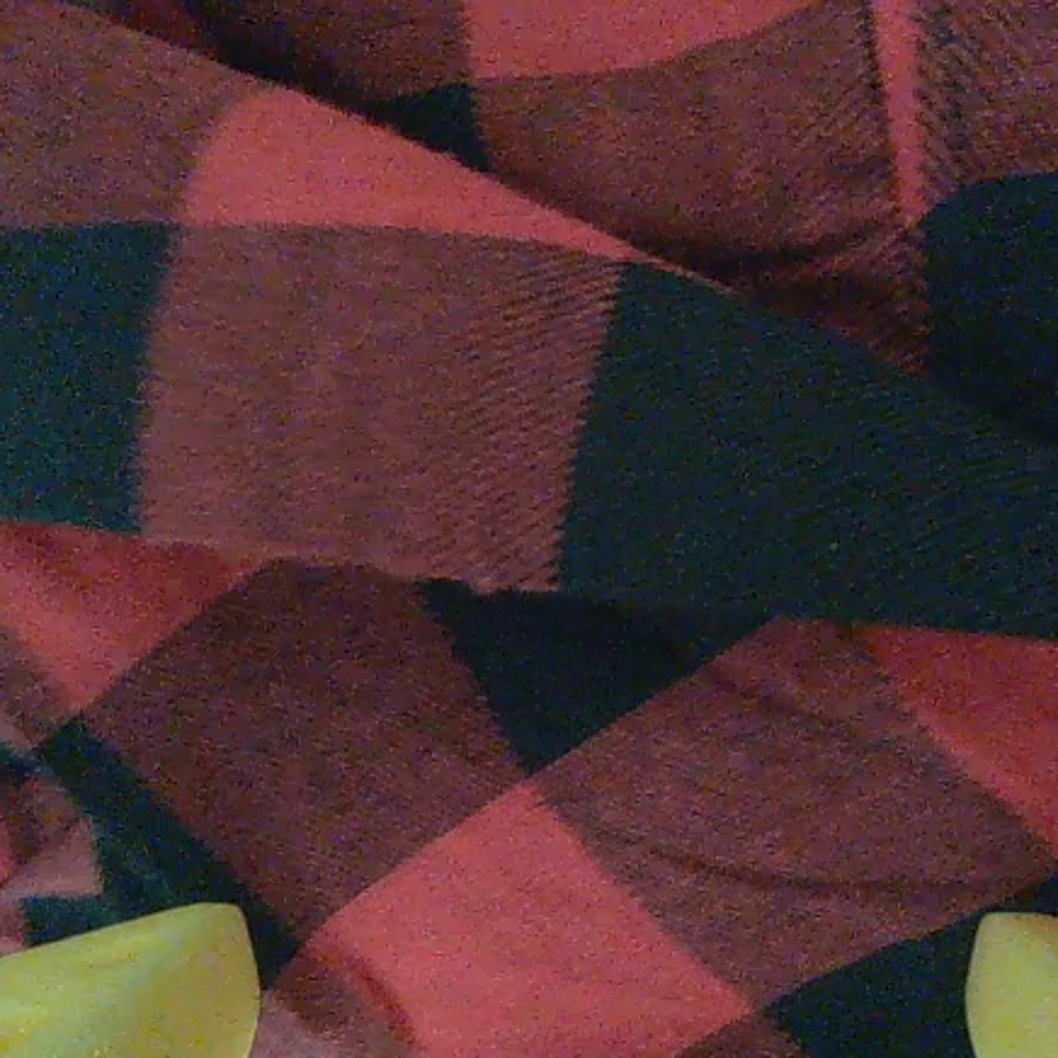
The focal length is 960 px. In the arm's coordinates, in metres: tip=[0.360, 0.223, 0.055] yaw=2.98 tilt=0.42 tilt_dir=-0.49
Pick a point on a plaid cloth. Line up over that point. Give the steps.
Plaid cloth: pixel (782, 576)
Spot straight below the gripper: (661, 883)
Error right in the image: about 0.015 m
Error up in the image: about 0.040 m
Image right, in the arm's axes = (cos(yaw), sin(yaw)) = (cos(2.98), sin(2.98)) = (-0.987, 0.161)
Image up, in the arm's axes = (-sin(yaw), cos(yaw)) = (-0.161, -0.987)
Move = error right * image right + error up * image up = 0.015 * (-0.987, 0.161) + 0.040 * (-0.161, -0.987) = (-0.021, -0.037) m
Target = tip + move = (0.360, 0.223) + (-0.021, -0.037) = (0.339, 0.186) m
Length of the move = sqrt((-0.021)^2 + (-0.037)^2) = 0.043 m
Lined up already (within 0.02 m)? 0.043 >= 0.02, so no
